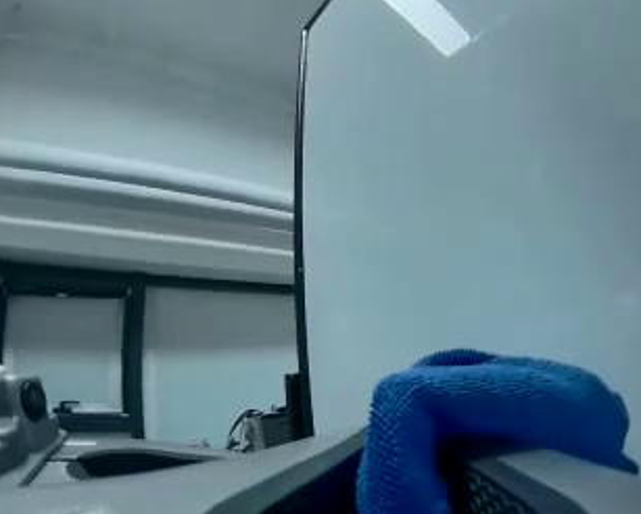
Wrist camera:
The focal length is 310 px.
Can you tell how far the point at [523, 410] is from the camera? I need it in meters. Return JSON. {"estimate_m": 0.066}
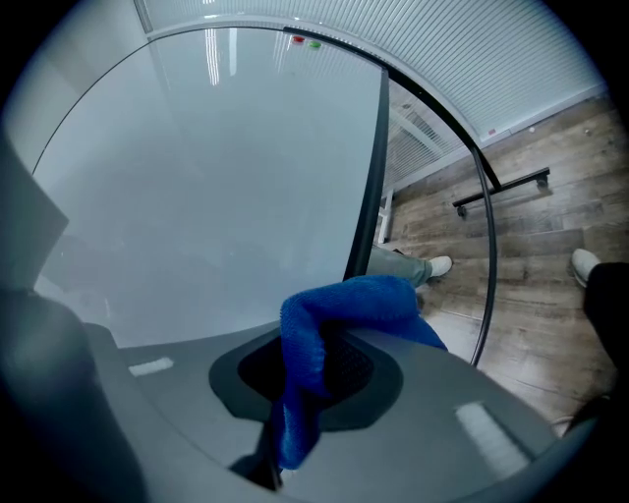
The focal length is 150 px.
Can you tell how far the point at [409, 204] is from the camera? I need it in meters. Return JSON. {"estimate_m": 1.116}
